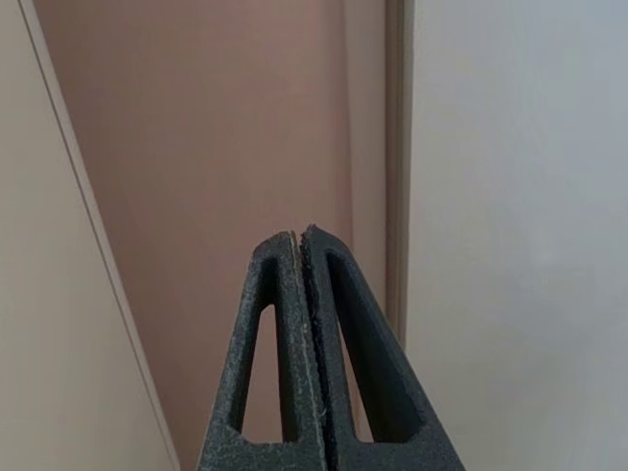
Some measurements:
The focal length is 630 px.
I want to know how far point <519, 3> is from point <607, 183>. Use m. 0.195 m.
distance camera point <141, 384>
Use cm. 58.0 cm.
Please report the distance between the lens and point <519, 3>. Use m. 0.514 m.
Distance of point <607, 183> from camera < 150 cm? Yes.
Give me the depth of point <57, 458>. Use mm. 374 mm.
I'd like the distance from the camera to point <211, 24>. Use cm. 55.3 cm.
